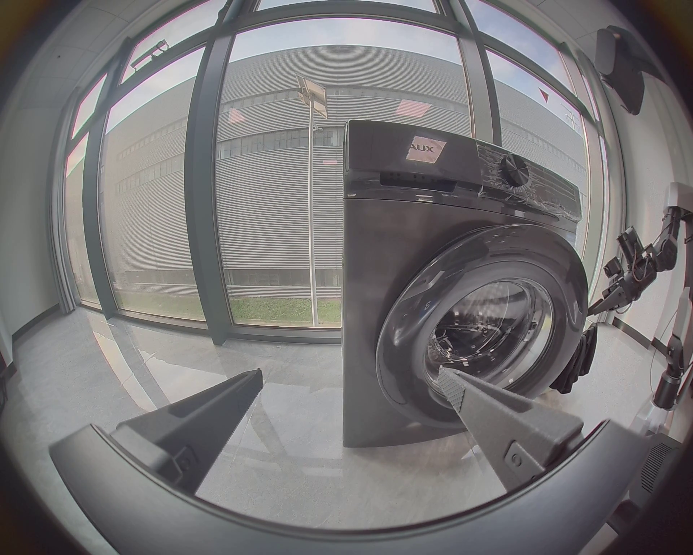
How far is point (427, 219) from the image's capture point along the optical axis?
26.5 centimetres

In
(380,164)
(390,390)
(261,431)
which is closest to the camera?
(380,164)

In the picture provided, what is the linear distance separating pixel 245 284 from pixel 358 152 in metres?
0.999

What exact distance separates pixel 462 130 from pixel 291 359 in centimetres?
152.4

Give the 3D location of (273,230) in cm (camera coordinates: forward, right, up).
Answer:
(91.9, -37.5, 24.1)

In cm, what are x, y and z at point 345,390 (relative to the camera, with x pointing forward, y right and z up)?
(37.7, 0.0, -25.1)

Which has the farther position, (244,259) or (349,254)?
(244,259)

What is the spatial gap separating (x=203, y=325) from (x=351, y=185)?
51.88 inches

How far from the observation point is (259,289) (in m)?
1.017

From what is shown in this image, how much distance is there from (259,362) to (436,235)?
97.2 centimetres

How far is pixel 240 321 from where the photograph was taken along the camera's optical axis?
1081 millimetres

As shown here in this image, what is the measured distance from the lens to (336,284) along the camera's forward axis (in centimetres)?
100.7

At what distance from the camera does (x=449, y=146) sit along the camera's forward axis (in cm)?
22.9

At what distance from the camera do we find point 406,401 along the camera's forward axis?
35.1 cm

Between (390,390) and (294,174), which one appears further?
(294,174)

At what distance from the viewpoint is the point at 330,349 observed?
0.994 metres

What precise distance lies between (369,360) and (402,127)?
0.403 m

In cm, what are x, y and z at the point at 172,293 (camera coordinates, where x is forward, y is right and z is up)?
(100.2, -118.7, -10.9)

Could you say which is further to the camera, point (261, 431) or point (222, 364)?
point (222, 364)

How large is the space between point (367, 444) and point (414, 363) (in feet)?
1.311

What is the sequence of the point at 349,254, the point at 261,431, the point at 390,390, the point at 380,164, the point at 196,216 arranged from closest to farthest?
the point at 380,164 → the point at 349,254 → the point at 390,390 → the point at 261,431 → the point at 196,216

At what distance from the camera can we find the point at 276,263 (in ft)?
3.186

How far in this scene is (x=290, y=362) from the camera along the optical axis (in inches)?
34.62
